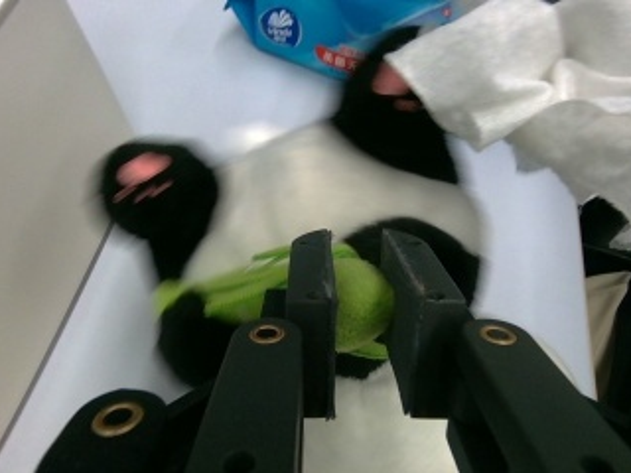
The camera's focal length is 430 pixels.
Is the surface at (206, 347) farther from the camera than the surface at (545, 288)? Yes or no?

no

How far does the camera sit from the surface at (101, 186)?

about 0.152 m

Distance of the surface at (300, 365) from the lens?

about 0.063 m

